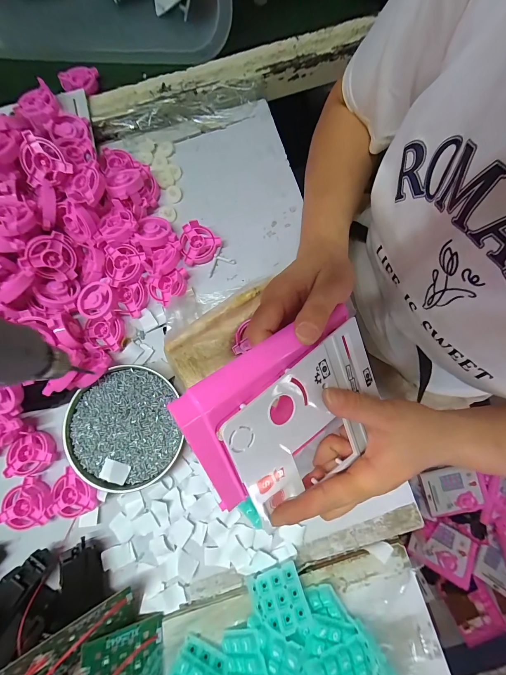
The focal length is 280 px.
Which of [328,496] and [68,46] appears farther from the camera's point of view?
[68,46]

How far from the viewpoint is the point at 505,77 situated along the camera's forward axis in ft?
0.50

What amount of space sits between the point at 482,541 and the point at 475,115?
3.769 feet

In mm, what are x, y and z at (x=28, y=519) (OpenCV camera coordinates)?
(-254, 206, 313)

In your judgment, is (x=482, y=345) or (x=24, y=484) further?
(x=24, y=484)

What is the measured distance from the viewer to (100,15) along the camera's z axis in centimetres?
46.2

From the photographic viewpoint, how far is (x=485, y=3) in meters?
0.17

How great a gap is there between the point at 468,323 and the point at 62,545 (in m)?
0.47

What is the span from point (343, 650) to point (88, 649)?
0.24 m

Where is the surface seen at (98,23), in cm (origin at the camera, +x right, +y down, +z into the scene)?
(-26.7, -54.2, 47.8)

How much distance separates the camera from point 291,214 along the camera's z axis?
38.4 cm

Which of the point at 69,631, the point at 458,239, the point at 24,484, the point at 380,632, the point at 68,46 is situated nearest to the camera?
the point at 458,239

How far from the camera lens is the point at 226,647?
280 millimetres

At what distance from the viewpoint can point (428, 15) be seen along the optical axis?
7.71 inches

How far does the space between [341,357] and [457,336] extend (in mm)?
105

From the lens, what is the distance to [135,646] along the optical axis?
28.1 cm

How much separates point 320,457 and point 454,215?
0.726 ft

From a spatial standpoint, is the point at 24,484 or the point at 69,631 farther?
the point at 24,484

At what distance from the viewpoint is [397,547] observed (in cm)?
30.2

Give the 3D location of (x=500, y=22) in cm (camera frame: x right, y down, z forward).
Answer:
(14.0, -17.9, 15.7)

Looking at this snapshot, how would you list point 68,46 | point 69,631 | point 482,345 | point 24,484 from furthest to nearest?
point 68,46 → point 24,484 → point 69,631 → point 482,345

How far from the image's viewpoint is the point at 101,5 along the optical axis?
443 mm

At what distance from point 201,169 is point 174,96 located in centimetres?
11.9
